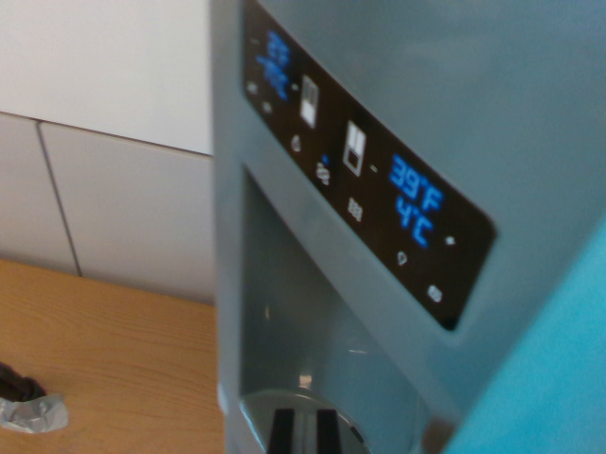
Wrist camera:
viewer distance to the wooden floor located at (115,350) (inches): 21.9
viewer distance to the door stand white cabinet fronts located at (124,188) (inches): 20.7
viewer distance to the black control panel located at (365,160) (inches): 4.7
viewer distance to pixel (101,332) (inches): 22.3
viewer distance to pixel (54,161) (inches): 20.2
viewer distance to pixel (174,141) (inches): 18.9
